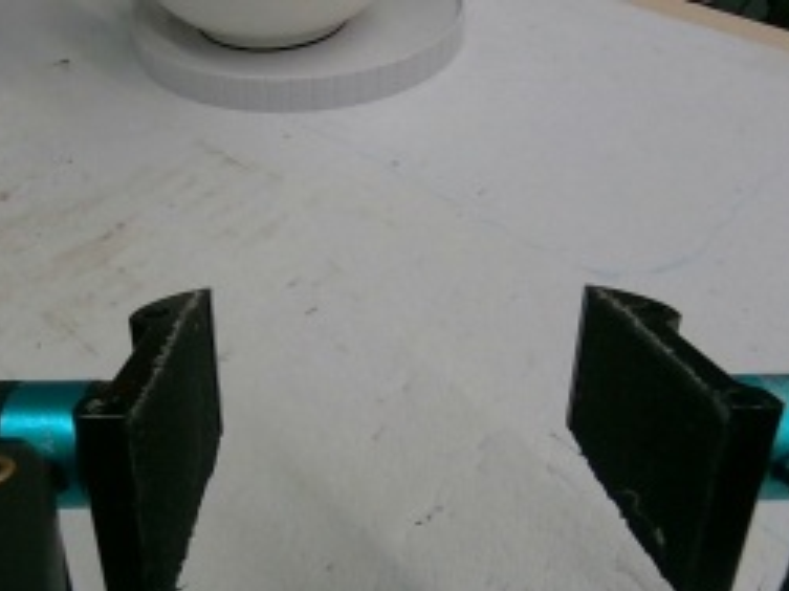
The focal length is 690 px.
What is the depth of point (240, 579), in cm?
16.0
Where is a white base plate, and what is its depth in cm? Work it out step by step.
Position in the image: (394, 42)
Edge pixels: (139, 56), (451, 56)
Size in the image = 451 − 139 = 312 px
Actual size ≈ 14.7 cm
Depth = focal length × actual size ÷ size in the image = 690 × 14.7 ÷ 312 = 32.5 cm
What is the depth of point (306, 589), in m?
0.158
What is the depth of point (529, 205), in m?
0.251
